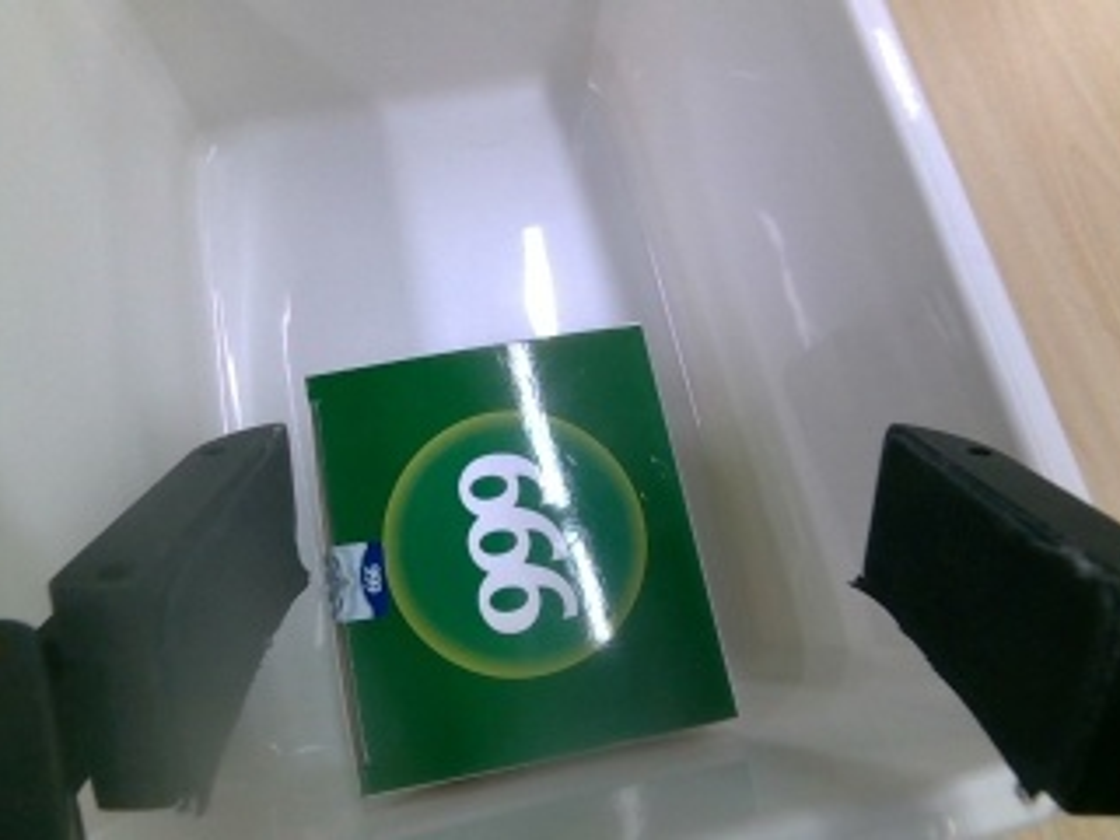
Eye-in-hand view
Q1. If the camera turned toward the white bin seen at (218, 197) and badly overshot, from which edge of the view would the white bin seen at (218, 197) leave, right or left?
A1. right

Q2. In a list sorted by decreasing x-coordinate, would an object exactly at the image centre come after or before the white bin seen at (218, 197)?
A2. before

